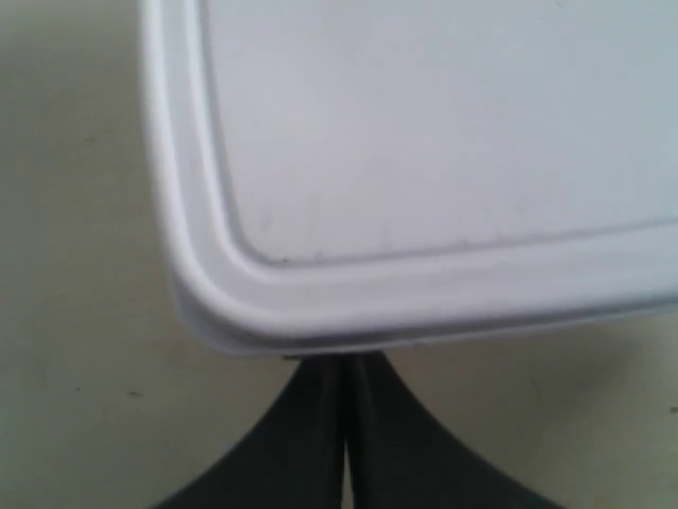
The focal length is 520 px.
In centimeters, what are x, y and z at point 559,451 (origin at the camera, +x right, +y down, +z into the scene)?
(6.3, 6.2, 14.9)

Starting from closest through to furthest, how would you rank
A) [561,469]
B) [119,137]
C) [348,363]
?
[348,363] → [561,469] → [119,137]

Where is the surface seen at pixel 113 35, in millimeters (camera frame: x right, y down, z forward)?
(-79, -69, 186)

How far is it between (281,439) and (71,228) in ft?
0.414

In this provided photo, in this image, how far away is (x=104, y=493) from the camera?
149 mm

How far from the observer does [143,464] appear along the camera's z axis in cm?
15.1

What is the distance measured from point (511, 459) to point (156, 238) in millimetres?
125

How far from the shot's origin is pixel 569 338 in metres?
0.157

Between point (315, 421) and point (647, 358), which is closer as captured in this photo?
point (315, 421)

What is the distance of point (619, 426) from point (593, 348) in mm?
22

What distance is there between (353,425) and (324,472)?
0.028 m

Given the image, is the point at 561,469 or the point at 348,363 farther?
the point at 561,469

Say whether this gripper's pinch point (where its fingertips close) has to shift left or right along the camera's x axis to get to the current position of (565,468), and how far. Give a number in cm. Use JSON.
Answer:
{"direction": "right", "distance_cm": 6.2}

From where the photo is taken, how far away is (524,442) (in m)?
0.150

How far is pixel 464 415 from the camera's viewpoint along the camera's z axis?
15.2cm

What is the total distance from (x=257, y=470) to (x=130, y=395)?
0.105 m

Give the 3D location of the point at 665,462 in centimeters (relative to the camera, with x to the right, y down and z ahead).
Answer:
(9.2, 6.5, 14.7)

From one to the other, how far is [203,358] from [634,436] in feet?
0.414

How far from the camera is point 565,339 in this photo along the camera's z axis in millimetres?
157

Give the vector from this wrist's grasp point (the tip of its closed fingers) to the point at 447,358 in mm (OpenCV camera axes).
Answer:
(31, 6, 36)

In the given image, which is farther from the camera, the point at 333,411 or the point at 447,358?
the point at 447,358

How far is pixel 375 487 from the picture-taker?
62 mm

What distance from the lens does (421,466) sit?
0.220 feet

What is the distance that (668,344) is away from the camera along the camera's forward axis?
0.156 m

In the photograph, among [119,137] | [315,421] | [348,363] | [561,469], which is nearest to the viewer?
[315,421]

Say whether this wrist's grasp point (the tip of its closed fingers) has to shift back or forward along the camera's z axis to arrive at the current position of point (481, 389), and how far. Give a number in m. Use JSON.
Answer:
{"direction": "forward", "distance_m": 0.034}

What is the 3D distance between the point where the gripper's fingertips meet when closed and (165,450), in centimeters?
6.8
